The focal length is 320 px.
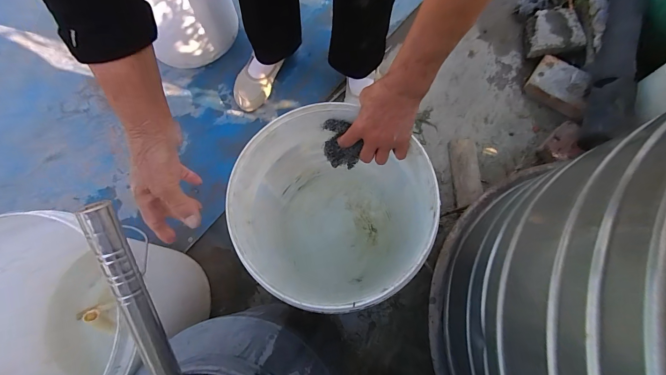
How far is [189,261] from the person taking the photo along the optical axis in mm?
775

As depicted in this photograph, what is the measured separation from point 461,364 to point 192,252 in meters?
0.641

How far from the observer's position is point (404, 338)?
744 millimetres

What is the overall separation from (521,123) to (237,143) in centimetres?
75.2

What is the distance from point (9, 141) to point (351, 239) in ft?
3.162

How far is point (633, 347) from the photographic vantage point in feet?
0.607

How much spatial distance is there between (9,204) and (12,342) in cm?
44.3

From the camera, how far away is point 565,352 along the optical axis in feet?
0.797

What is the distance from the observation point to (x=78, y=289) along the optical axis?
0.677 metres

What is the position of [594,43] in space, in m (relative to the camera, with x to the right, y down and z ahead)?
(0.664, -0.365, 0.821)

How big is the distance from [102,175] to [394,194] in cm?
74.6

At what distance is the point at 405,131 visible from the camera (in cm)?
45.2

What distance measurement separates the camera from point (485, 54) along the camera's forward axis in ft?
3.002

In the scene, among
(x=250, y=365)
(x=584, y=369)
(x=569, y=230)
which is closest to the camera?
(x=584, y=369)

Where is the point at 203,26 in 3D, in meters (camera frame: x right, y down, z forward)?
(-0.318, -0.397, 0.818)

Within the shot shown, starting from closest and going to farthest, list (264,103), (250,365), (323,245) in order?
(250,365) → (323,245) → (264,103)

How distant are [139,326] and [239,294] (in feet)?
1.681

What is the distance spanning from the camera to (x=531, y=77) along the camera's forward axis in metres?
0.855

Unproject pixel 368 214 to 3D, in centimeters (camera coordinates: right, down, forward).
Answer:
(8.7, 6.8, 79.9)

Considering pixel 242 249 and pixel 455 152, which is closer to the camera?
pixel 242 249

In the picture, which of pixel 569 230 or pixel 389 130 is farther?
pixel 389 130

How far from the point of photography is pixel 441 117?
87.1cm

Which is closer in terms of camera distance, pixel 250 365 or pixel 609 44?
pixel 250 365
